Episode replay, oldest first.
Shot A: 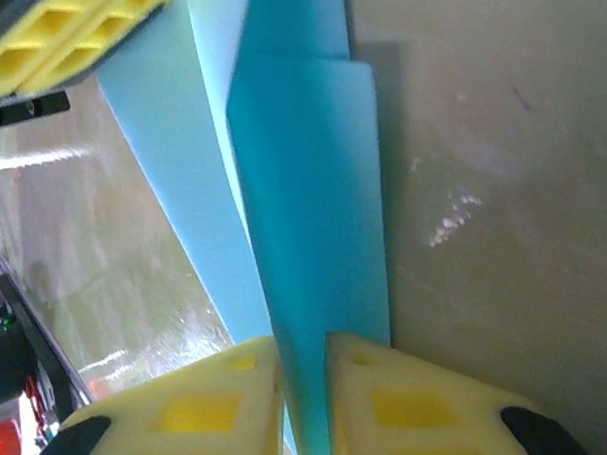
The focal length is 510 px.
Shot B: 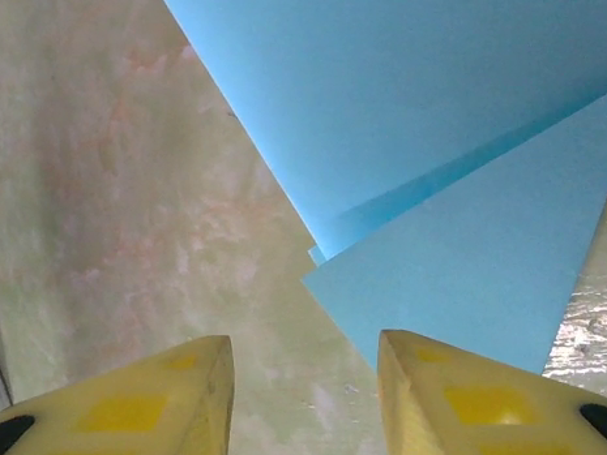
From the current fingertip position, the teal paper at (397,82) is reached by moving 3 cm to the right, 3 cm up and 7 cm forward.
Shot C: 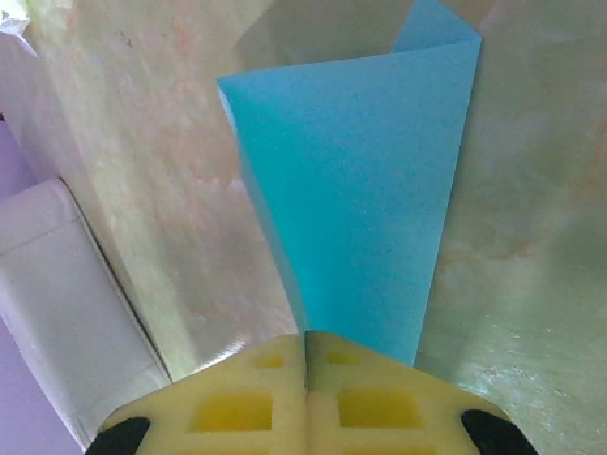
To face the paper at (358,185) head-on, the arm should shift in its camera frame up.
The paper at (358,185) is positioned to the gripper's right.
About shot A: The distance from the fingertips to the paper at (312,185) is 3 cm.
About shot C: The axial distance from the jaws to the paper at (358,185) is 4 cm.
